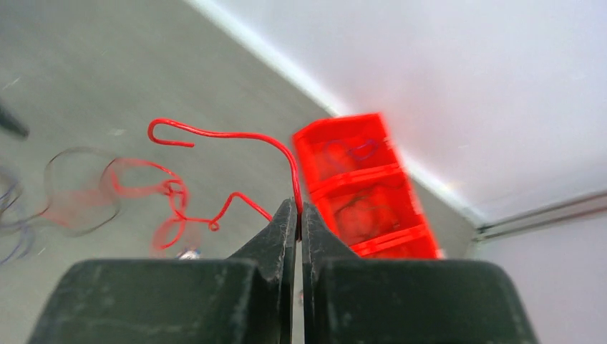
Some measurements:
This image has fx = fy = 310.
Question: Order the surface at 585,207 and the surface at 487,23 by distance to the camera: which is closest?
Answer: The surface at 487,23

Question: Let me know whether the surface at 361,190 is farther from the camera than 30 cm. Yes or no?
Answer: Yes

Question: Depth of the surface at 389,190 from the viewer?
Answer: 60.7 cm

Question: Give me the depth of the surface at 396,49.
Answer: 53.2 cm

Question: How far away from the viewer does the surface at 581,244 sit?
Answer: 49.0 cm

Question: Give an estimate of the distance between the surface at 389,190 and the surface at 487,23.
Answer: 31.4 cm

Question: the depth at the surface at 444,141?
Answer: 60.8 cm

